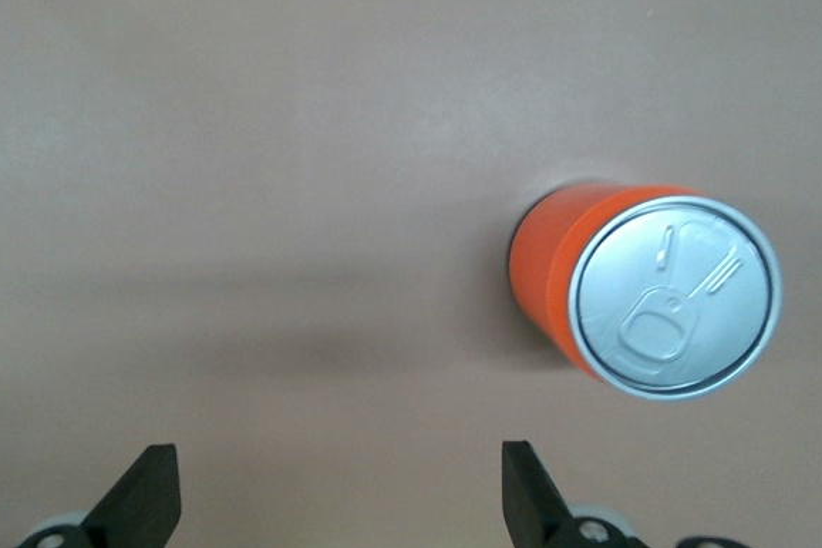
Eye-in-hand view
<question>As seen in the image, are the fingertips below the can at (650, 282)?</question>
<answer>Yes.</answer>
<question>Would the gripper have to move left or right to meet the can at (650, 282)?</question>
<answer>right</answer>
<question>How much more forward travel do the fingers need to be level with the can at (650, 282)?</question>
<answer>About 0.272 metres.</answer>
